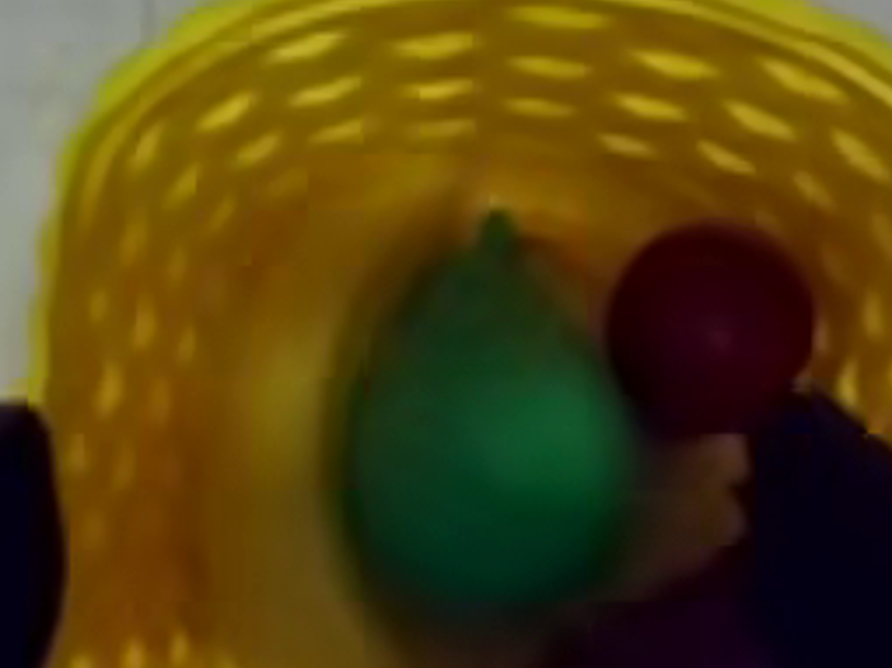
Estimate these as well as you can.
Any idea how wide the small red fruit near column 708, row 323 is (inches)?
1.8 in
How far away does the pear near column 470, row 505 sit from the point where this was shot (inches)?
10.6 in
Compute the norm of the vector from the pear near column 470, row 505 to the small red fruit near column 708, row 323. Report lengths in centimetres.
6.5 cm
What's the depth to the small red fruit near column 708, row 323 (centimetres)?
28.8 cm
